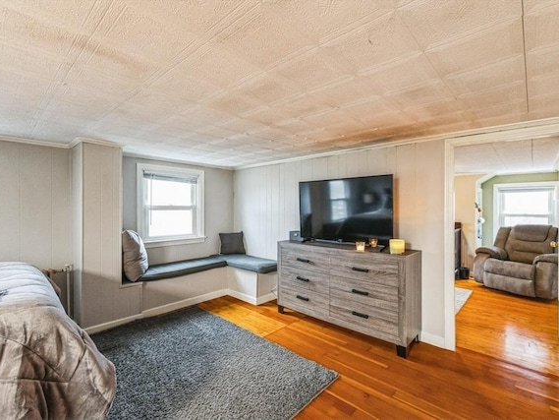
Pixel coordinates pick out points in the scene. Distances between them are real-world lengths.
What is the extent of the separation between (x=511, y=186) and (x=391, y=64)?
581 cm

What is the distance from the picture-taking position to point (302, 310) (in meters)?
3.39

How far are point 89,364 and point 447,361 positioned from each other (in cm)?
278

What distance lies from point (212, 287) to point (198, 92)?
3.13 meters

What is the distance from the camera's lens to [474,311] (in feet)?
12.0

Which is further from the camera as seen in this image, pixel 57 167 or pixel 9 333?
pixel 57 167

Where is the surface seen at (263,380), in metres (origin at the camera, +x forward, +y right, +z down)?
(2.23, -0.12, 1.35)

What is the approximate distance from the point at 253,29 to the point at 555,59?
4.74 feet

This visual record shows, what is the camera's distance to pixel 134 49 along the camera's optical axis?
135 cm

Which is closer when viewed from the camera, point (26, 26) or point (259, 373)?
point (26, 26)

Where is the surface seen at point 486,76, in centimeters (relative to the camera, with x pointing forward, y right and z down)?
(150, 115, -74)

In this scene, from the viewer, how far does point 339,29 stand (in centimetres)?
116

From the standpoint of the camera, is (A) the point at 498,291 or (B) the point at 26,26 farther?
(A) the point at 498,291

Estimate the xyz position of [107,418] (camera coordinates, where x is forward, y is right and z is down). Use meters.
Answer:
(1.89, -1.12, 1.37)

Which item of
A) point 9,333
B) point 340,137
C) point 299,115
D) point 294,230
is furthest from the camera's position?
point 294,230

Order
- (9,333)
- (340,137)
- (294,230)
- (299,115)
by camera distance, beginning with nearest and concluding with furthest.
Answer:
(9,333) < (299,115) < (340,137) < (294,230)

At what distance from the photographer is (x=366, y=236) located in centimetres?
314

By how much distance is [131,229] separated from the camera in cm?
392

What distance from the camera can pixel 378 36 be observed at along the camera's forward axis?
1192 millimetres

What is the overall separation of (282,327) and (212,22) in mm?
3023

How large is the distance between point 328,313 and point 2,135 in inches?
152

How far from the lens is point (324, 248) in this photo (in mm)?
3169

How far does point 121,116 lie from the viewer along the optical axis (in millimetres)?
2351
